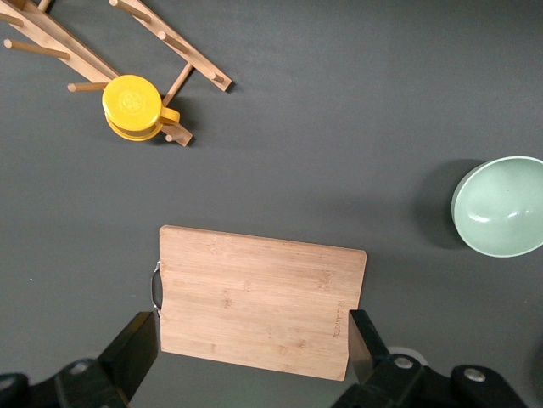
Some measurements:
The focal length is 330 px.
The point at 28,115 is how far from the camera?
The camera is separated from the point at 28,115 by 52.4 centimeters.

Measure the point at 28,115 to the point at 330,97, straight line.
The actual distance between the point at 28,115 and the point at 330,97 is close to 47.8 centimeters.

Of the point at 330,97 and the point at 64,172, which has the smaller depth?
Of the point at 330,97 and the point at 64,172, the shallower in depth is the point at 330,97.

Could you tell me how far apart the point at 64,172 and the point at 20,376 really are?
The estimated distance from the point at 20,376 to the point at 64,172 is 52.7 centimeters.

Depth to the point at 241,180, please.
The distance from the camera to the point at 241,180 is 50.8 centimeters.

